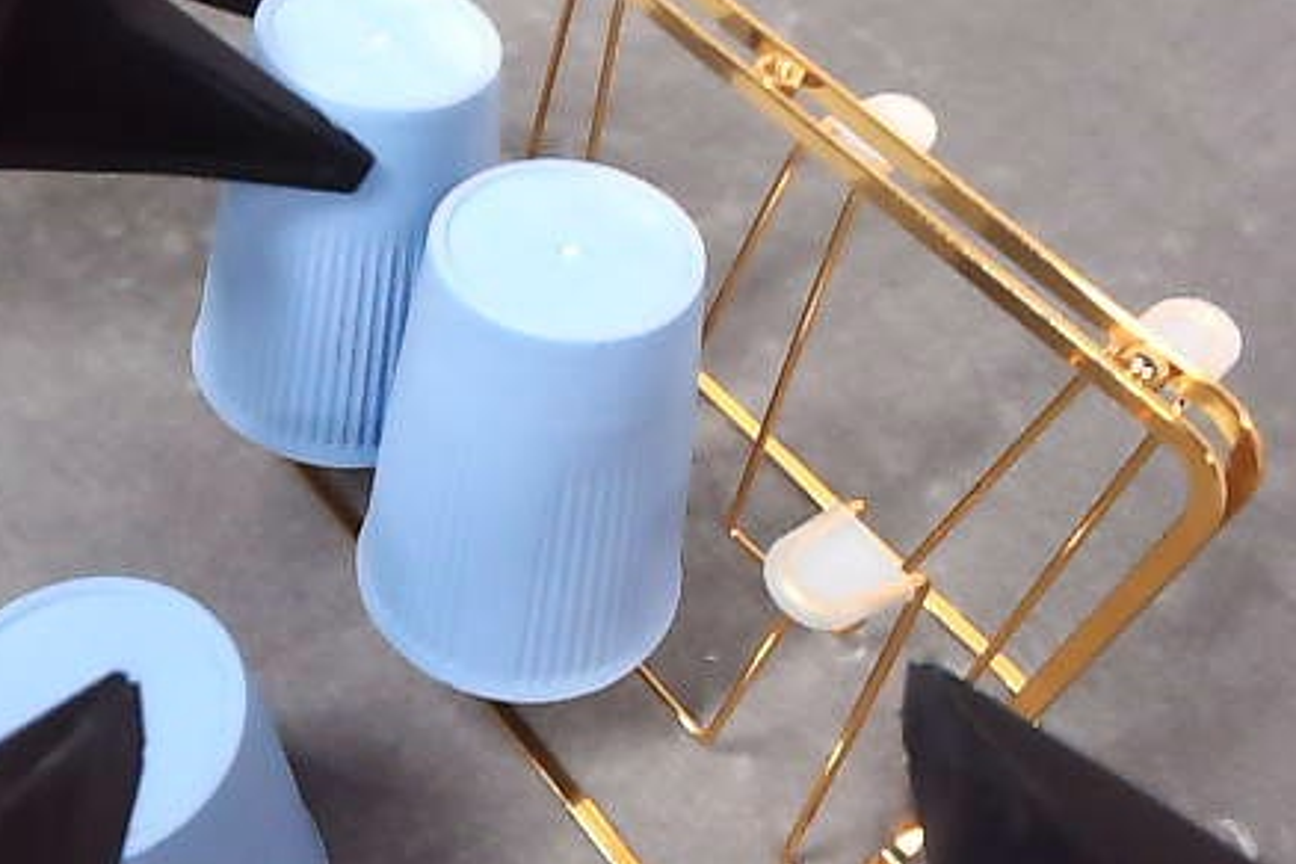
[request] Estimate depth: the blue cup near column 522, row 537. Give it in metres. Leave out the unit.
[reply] 0.28
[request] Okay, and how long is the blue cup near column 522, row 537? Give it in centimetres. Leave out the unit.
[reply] 13
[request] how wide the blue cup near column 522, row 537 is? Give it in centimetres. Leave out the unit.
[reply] 7
